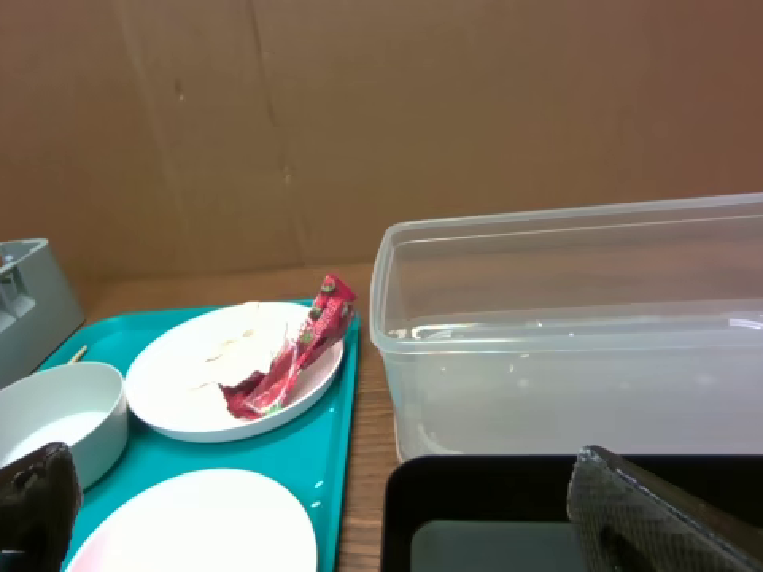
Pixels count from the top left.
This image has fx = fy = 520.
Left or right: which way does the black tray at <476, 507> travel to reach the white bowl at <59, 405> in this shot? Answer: left
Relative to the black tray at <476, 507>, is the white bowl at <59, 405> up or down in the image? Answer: up
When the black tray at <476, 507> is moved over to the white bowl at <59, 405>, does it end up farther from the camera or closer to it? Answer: farther
